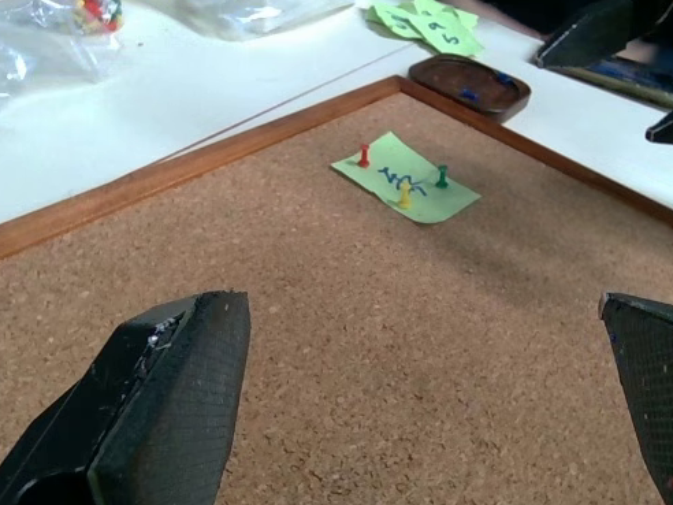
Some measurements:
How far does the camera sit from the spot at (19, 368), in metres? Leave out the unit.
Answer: 0.181
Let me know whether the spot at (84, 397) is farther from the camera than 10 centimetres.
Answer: No.
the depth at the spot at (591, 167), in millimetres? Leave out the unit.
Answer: 372
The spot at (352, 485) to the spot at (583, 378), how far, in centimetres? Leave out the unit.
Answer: 10.8
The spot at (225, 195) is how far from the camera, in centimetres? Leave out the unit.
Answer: 26.9
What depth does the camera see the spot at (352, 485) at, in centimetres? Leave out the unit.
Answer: 16.5
